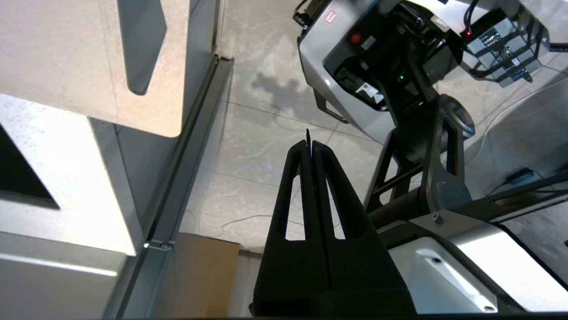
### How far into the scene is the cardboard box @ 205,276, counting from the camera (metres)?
around 2.388 metres

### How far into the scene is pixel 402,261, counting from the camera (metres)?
around 0.369 metres

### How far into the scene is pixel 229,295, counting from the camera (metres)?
around 2.391 metres

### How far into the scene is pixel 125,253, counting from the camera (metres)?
around 0.631 metres

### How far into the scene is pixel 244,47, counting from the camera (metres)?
around 1.161 metres

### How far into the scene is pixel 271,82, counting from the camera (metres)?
around 1.287 metres

